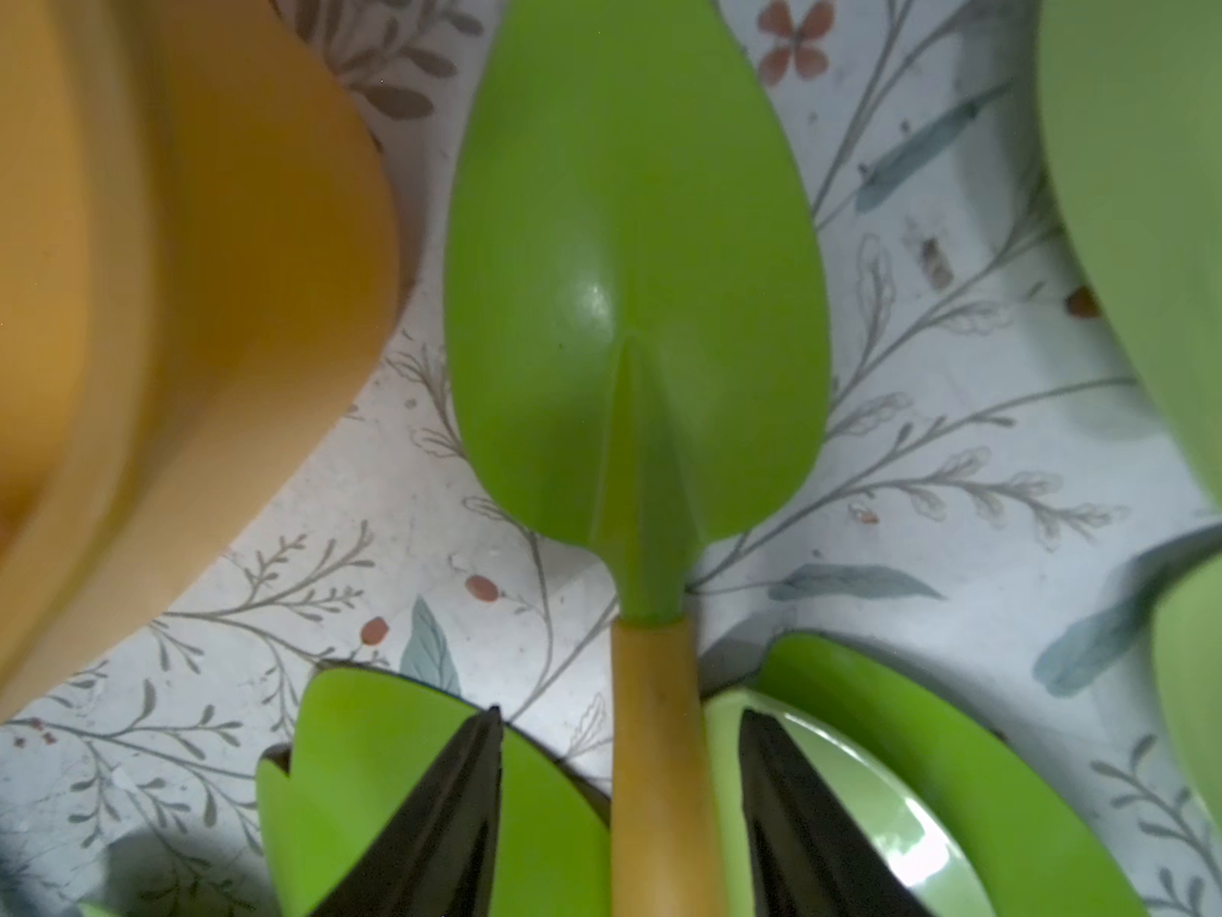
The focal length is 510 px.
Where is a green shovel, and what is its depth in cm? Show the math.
Location: (640, 335)
Edges: (470, 458), (813, 458)
Size in pixels = 813 - 470 = 343 px
Physical size ~ 6.8 cm
Depth = focal length * physical size / size in pixels = 510 * 6.8 / 343 = 10.1 cm
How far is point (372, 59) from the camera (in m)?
0.102
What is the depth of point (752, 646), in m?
0.115
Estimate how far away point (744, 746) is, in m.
0.085
